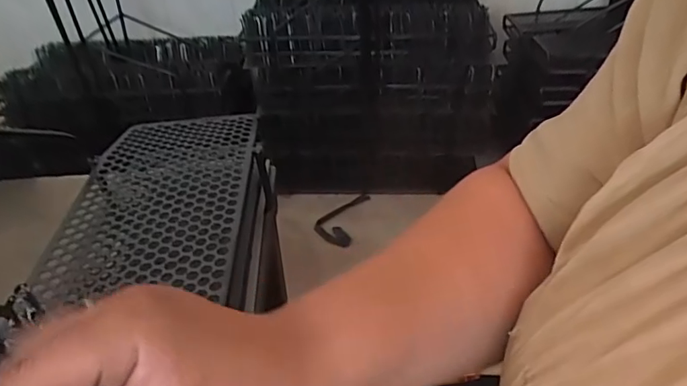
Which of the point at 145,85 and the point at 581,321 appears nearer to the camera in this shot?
the point at 581,321

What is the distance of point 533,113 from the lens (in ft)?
4.098

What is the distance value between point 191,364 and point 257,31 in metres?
1.023

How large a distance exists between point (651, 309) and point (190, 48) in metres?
1.260

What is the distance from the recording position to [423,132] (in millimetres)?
1293

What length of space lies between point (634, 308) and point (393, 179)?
126.6 cm

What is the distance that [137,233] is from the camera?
0.391 metres

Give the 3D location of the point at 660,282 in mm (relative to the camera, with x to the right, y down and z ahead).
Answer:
(111, 31, 179)

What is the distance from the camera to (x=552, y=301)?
0.230 meters

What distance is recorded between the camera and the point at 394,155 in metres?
1.358

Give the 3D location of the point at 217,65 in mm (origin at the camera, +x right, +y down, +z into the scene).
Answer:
(-317, -320, 1291)

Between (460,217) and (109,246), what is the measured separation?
25.1 centimetres

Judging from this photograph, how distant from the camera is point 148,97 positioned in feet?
3.955

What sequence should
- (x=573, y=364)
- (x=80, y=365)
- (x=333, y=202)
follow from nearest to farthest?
(x=80, y=365) → (x=573, y=364) → (x=333, y=202)

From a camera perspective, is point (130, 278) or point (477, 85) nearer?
point (130, 278)

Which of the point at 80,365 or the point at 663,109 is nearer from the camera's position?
the point at 80,365

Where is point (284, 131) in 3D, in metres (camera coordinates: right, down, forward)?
(-0.144, -0.150, 1.253)

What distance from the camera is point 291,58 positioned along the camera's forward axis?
1154 millimetres

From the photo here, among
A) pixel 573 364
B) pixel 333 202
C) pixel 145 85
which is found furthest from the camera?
pixel 333 202

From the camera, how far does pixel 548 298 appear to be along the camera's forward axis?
9.21 inches

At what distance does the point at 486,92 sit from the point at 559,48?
186 mm

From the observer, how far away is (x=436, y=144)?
4.323 feet

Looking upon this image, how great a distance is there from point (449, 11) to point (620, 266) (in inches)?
45.59
